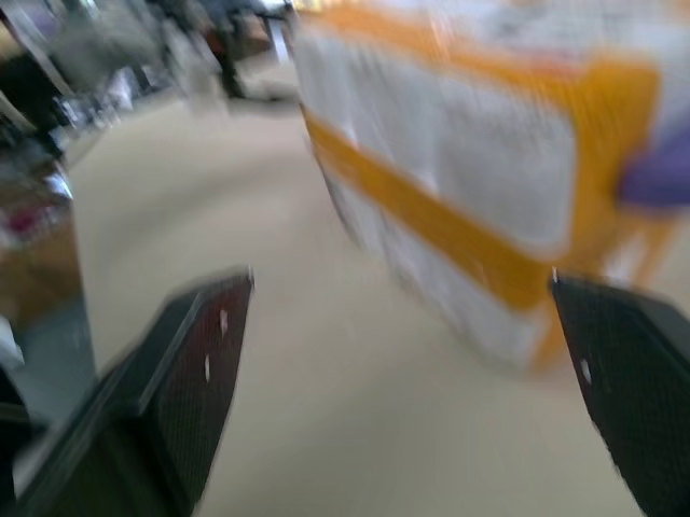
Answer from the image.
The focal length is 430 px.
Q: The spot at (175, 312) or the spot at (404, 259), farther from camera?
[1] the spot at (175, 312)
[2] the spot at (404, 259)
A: [2]
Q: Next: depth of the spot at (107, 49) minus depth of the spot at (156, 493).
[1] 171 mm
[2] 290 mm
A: [2]
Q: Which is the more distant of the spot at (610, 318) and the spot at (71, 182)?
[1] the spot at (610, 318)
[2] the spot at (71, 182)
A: [2]
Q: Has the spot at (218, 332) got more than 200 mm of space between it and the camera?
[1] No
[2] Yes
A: [1]
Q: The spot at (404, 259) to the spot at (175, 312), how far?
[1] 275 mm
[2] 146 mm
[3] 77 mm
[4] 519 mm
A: [1]
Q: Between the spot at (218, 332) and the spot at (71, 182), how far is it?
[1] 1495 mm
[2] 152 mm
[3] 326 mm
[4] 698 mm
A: [4]
